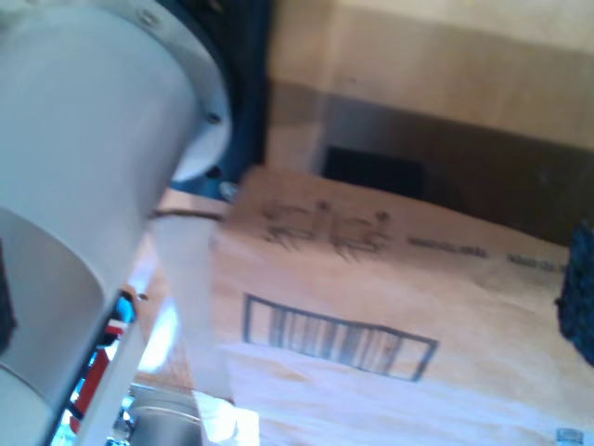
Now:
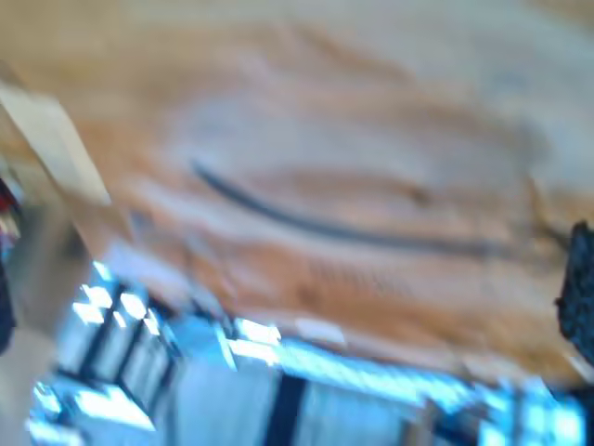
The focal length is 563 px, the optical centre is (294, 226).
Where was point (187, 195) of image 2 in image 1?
out of view
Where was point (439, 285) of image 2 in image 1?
out of view
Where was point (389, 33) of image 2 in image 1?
out of view
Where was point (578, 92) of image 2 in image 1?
out of view
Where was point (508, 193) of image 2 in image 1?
out of view
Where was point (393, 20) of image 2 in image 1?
out of view
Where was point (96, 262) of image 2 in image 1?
out of view
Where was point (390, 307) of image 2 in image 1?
out of view
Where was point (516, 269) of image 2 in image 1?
out of view
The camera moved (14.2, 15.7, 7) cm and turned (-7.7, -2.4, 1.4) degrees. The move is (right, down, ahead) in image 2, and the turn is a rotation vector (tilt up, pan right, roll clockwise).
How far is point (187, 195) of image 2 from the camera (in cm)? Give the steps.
Match in image 1: out of view, so can't triangulate
Depth ≈ 41.3 cm
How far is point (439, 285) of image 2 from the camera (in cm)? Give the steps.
Match in image 1: out of view, so can't triangulate
Depth ≈ 43.4 cm
